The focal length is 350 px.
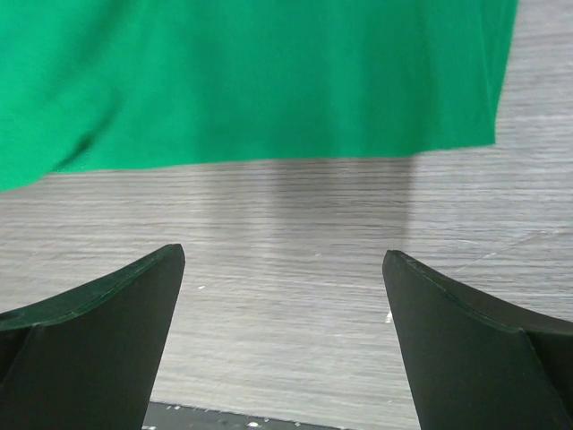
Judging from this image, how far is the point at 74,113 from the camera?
179mm

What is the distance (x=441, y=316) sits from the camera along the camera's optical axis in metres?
0.093

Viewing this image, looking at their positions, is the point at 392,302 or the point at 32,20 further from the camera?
the point at 32,20

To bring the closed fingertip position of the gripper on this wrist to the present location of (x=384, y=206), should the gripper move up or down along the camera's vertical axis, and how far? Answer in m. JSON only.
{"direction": "up", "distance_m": 0.022}

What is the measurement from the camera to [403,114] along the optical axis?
0.493 feet

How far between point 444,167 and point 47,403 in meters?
0.158

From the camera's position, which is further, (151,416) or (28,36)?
(151,416)

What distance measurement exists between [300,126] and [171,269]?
8.4cm

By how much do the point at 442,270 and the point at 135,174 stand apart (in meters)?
0.169

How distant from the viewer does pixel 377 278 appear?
0.185 metres

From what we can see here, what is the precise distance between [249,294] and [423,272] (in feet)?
0.391

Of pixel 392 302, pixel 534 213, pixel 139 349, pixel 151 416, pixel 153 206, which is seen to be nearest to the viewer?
pixel 139 349

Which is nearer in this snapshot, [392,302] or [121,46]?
[392,302]

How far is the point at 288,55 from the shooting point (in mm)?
150

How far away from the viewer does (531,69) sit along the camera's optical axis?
0.445 ft

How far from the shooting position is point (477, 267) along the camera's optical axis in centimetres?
17.2

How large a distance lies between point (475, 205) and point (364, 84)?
7.5cm

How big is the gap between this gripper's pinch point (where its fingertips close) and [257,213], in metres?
0.042

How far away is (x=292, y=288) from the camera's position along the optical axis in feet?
0.650

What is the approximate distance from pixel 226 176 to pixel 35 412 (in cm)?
12.7

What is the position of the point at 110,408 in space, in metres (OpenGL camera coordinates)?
(-0.046, -0.051, -0.091)

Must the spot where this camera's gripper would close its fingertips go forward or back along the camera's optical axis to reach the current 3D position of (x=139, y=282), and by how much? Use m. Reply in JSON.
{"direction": "back", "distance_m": 0.043}

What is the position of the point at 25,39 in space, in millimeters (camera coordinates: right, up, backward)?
(-127, 85, -169)

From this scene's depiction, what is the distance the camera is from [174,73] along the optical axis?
16.2 cm

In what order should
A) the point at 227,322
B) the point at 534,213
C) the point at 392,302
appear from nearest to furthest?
the point at 392,302 < the point at 534,213 < the point at 227,322

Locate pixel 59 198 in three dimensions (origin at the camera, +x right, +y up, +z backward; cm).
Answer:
(-13.6, 1.0, -20.6)

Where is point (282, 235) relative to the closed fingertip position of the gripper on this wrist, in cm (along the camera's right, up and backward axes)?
(0.0, 0.7, -3.7)
